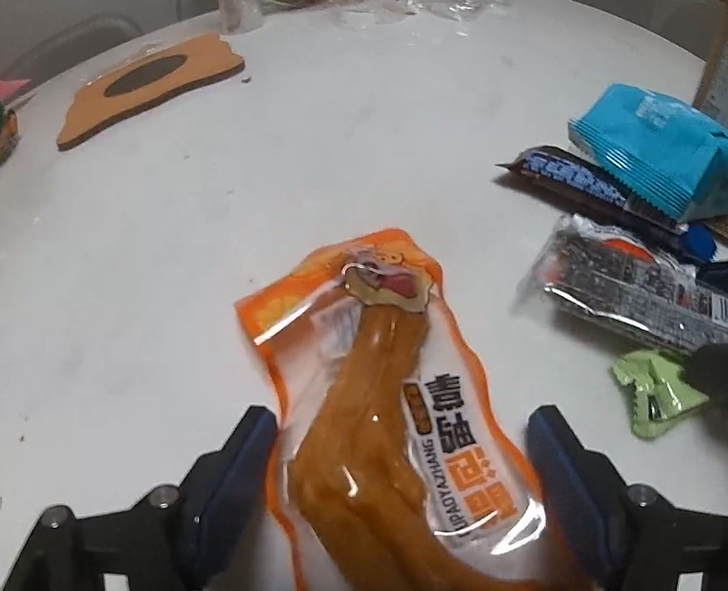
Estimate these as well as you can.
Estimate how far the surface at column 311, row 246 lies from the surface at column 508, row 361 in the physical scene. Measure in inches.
About 3.7 inches, straight-line.
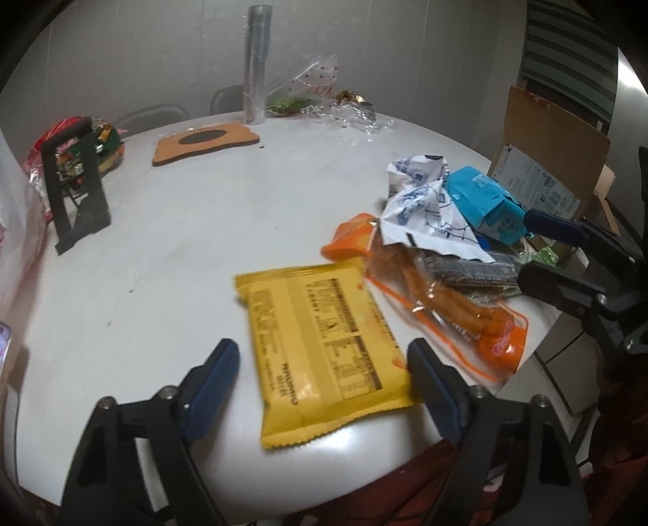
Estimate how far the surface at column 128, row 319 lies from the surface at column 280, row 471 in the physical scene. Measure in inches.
About 5.1 inches, straight-line.
